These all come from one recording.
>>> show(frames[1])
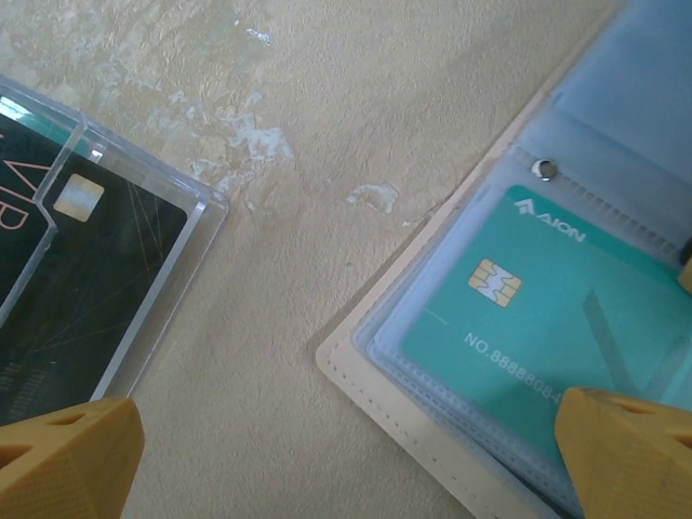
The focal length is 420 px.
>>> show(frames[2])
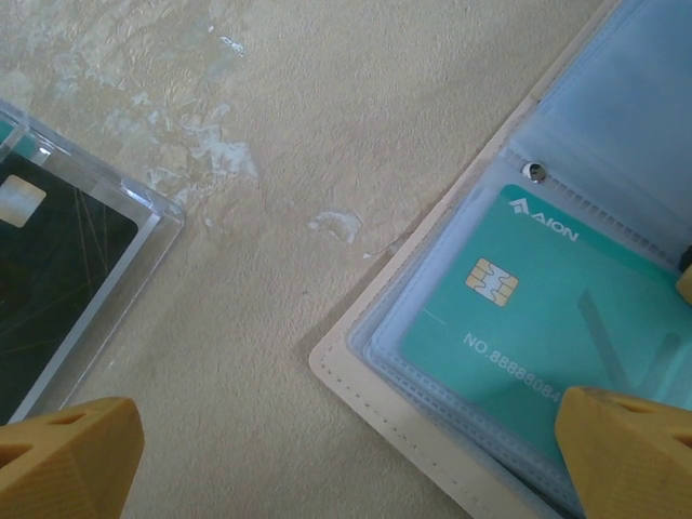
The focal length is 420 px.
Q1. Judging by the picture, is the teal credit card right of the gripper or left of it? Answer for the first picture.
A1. right

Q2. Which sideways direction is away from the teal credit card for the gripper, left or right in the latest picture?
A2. left

